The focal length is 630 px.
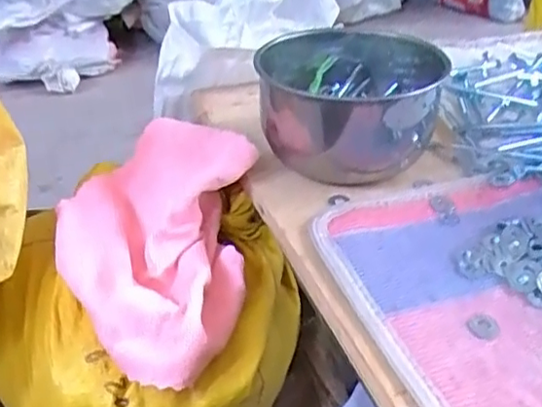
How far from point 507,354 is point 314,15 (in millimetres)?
711

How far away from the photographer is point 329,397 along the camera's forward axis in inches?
23.26

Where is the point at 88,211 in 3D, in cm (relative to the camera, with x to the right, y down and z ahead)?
(-17.7, 0.8, 60.7)

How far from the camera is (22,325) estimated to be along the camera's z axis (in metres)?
0.530

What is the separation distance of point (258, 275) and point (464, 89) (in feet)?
1.186

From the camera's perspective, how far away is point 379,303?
1.418 ft

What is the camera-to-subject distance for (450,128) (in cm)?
67.3

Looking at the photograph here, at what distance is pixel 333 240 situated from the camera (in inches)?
19.49

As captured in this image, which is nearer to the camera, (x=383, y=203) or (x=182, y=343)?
(x=182, y=343)

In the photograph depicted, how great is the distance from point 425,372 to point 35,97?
6.233 ft

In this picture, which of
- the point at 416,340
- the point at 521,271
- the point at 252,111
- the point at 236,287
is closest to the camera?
the point at 416,340

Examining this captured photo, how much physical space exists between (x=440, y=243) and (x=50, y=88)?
1705 millimetres

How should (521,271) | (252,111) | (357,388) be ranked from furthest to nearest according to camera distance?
(252,111)
(357,388)
(521,271)

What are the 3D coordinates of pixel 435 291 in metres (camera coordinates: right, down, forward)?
(0.114, 0.061, 0.444)

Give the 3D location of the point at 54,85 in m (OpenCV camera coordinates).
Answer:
(-0.667, -0.363, 1.930)

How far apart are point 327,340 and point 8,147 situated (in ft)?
1.100

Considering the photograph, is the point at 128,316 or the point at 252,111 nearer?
the point at 128,316

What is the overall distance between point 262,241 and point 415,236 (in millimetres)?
193

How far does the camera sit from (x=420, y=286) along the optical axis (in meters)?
0.448

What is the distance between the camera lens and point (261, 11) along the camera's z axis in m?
0.853

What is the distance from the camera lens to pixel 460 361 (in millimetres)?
389

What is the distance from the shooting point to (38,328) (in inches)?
20.52

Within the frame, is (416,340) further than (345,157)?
No
